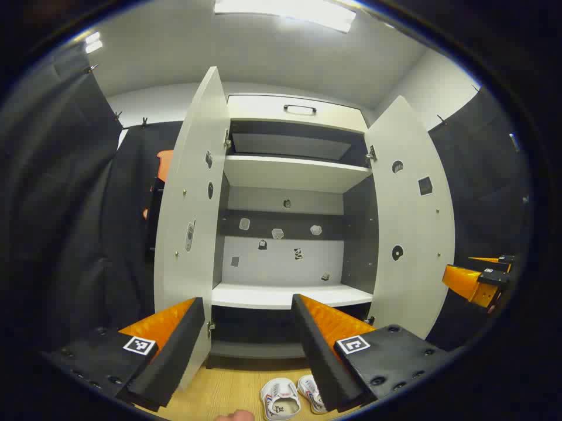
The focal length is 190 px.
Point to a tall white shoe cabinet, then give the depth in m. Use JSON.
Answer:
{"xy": [283, 175], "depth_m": 0.620}

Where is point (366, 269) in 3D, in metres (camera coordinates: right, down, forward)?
(0.287, 0.212, 0.539)

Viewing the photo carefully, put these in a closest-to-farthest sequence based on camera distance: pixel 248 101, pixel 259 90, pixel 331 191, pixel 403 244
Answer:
pixel 403 244
pixel 248 101
pixel 331 191
pixel 259 90

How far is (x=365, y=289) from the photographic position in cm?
52.1

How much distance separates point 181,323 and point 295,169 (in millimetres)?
550

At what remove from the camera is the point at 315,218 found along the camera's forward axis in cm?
75.0

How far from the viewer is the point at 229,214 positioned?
697mm

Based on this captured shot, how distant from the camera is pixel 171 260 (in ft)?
0.626

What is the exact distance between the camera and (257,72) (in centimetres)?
160.9

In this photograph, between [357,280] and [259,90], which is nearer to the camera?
[357,280]

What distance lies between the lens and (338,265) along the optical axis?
73.4 cm

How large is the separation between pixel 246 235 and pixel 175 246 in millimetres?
496

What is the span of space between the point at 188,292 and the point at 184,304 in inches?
5.88

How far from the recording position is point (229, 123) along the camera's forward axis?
50.2 centimetres

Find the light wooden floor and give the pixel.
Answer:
[225,392]

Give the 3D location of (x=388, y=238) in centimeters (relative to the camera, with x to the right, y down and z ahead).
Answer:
(29.5, 8.1, 44.5)

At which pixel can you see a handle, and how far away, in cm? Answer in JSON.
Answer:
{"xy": [299, 109], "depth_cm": 55.3}

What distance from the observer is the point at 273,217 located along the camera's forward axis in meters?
0.723

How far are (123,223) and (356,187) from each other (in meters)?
1.081
